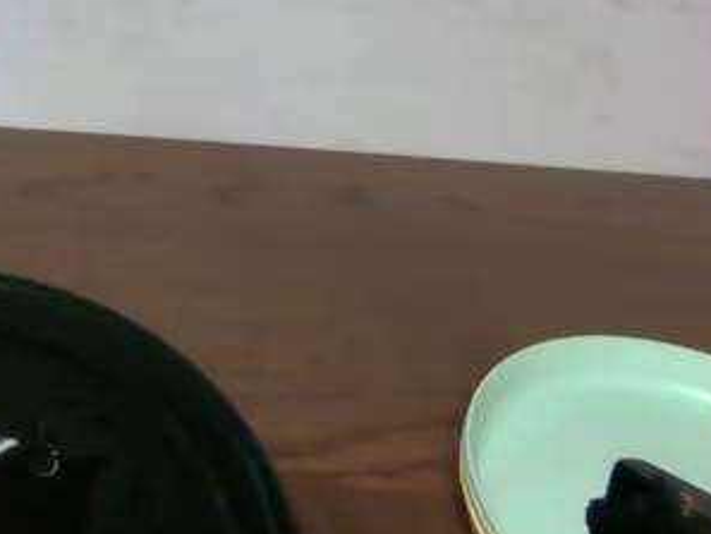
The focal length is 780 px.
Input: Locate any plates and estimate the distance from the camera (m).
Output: (681,415), 0.383 m
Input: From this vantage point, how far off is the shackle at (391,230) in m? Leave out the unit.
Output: no shackle in this image
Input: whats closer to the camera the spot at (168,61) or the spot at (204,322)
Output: spot at (204,322)
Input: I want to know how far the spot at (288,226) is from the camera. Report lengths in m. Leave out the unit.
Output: 0.519
